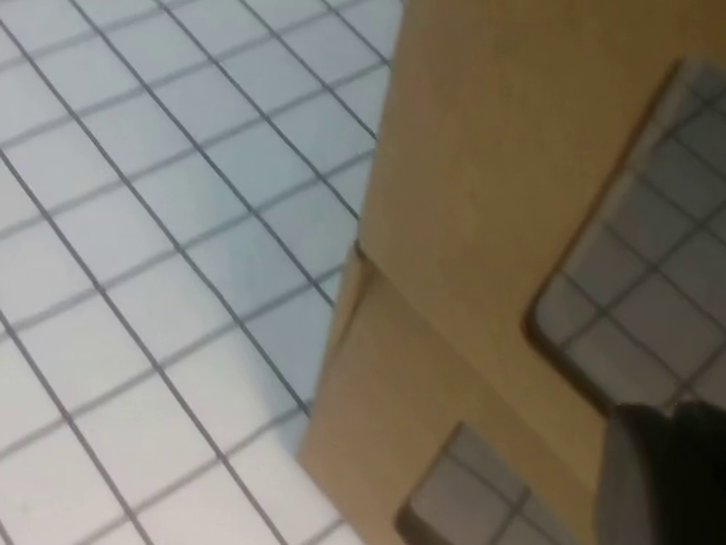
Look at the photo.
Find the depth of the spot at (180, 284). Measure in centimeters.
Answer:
39.0 cm
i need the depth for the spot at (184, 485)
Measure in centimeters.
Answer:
33.5 cm
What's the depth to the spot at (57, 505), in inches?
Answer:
12.8 in
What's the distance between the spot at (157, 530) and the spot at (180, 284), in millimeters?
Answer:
114 mm
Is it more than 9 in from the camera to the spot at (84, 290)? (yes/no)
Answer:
Yes
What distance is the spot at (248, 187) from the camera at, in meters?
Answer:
0.428 m
